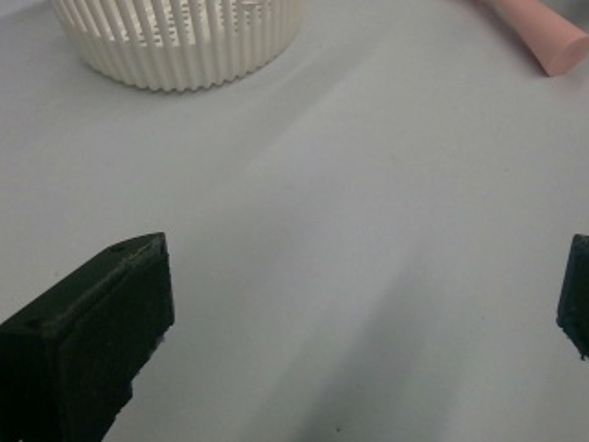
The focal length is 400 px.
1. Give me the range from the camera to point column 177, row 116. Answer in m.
0.229 metres
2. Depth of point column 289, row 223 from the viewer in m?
0.190 metres
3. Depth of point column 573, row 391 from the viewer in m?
0.146 metres
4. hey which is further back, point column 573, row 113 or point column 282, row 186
point column 573, row 113
